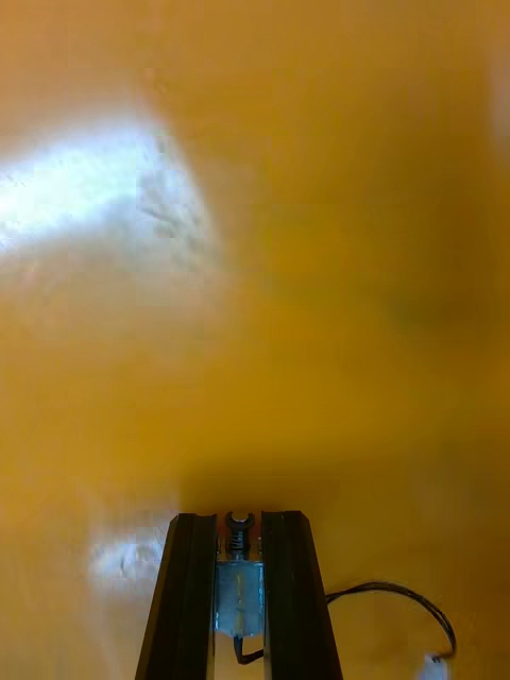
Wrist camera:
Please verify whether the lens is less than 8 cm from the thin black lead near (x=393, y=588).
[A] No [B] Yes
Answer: A
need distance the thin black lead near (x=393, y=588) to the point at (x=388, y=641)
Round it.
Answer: 2 cm
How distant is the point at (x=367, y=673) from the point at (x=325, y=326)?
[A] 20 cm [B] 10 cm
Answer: B
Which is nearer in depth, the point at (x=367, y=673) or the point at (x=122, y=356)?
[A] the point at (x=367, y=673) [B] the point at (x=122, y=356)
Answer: B
